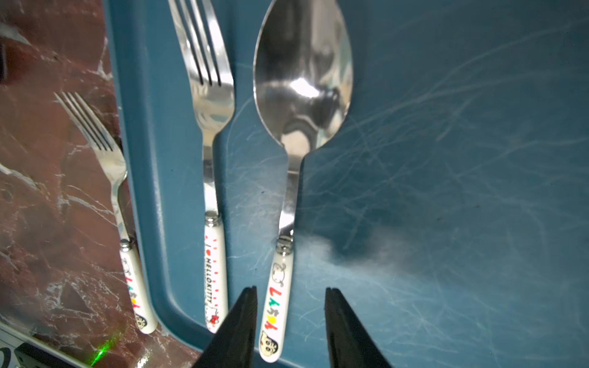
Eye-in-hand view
- If the gripper closed right now aiming at the fork near column 105, row 147, on which side of the fork near column 105, row 147, from the camera's view, would the gripper close, left or right? Return JSON.
- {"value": "right"}
- With a barrier placed midway between the fork near column 105, row 147 and the spoon near column 303, row 50, which side of it in the image, right or left, would the arm reach to grab the spoon near column 303, row 50? Return JSON.
- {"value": "right"}
